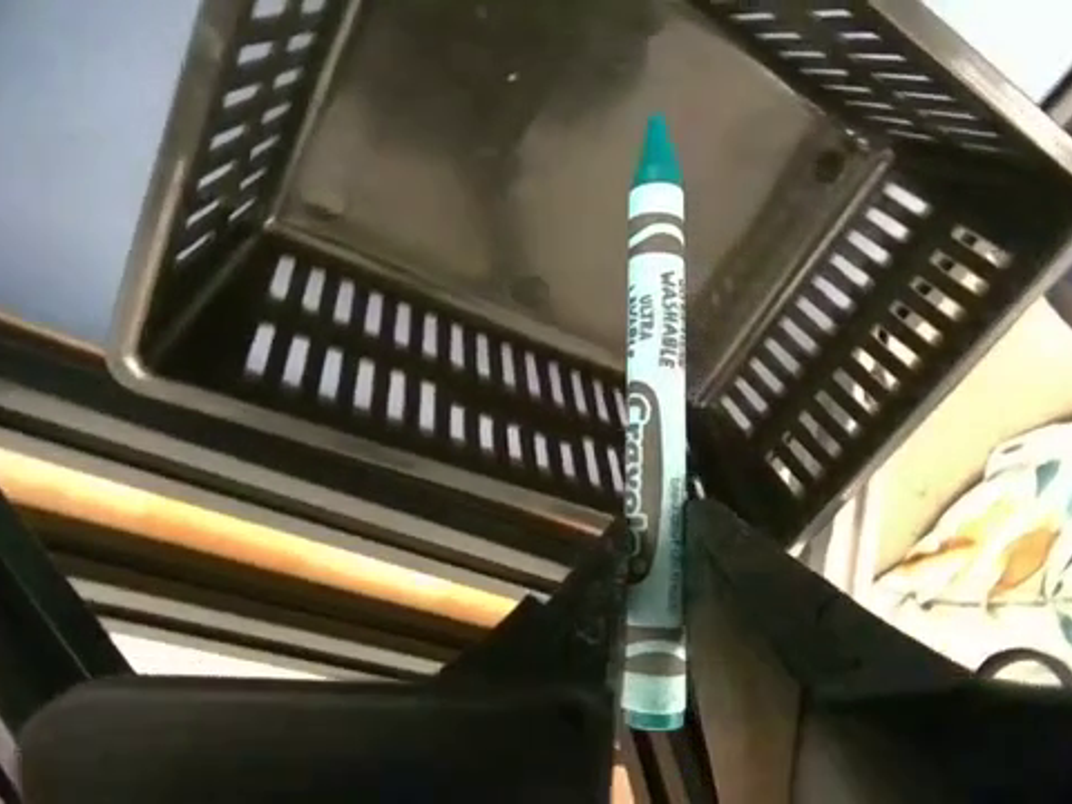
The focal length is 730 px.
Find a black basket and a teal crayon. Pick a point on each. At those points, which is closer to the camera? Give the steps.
Black basket: pixel (371, 304), depth ≈ 17.0 cm
Teal crayon: pixel (655, 425), depth ≈ 10.2 cm
Compare the depths: 10.2 < 17.0
Closer: teal crayon
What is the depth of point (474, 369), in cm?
17.6
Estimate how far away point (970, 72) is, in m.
0.118
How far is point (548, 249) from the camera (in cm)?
18.3
